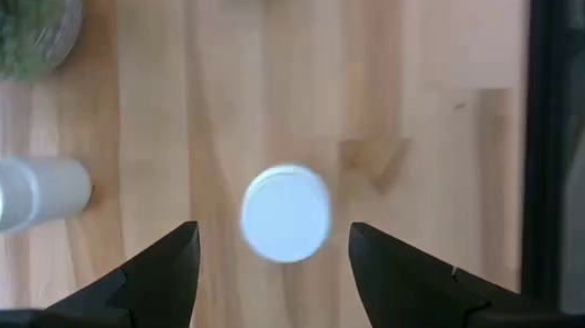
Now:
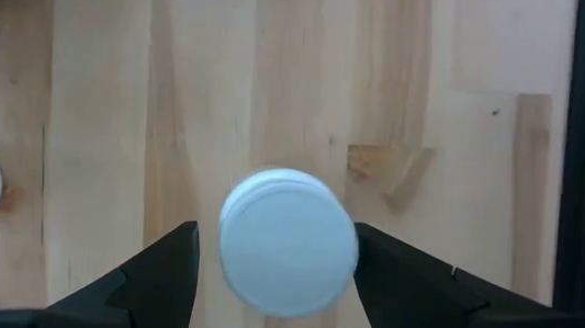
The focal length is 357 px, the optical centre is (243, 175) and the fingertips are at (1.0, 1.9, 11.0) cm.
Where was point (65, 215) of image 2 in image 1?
[135, 205]
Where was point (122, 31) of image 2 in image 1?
[165, 65]
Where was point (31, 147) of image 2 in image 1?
[109, 158]
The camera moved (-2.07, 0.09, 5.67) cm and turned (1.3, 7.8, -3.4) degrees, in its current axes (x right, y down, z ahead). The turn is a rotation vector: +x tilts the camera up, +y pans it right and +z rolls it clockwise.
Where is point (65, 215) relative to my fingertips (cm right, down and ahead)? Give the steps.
Match in image 1: (135, 205)
Lens distortion: small, but the point shifts too little to triangulate reliably
Depth ≈ 16.9 cm
Right of the camera = (x - centre x) · depth / focal length = (65 - 243) · 16.9 / 357 = -8.4 cm
Down from the camera = (y - centre y) · depth / focal length = (215 - 175) · 16.9 / 357 = 1.9 cm
From the fingertips = (right, down, depth) - fingertips = (-8.4, 1.9, 16.9) - (1.0, 1.9, 11.0) = (-9.4, 0.0, 5.9) cm
Between the fingers? no
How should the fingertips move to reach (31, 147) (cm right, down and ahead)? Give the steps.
Match in image 1: (109, 158)
Lens distortion: small, but the point shifts too little to triangulate reliably
Depth ≈ 16.7 cm
Right of the camera = (x - centre x) · depth / focal length = (31 - 243) · 16.7 / 357 = -9.9 cm
Down from the camera = (y - centre y) · depth / focal length = (147 - 175) · 16.7 / 357 = -1.3 cm
From the fingertips = (right, down, depth) - fingertips = (-9.9, -1.3, 16.7) - (1.0, 1.9, 11.0) = (-10.9, -3.2, 5.7) cm
Between the fingers? no
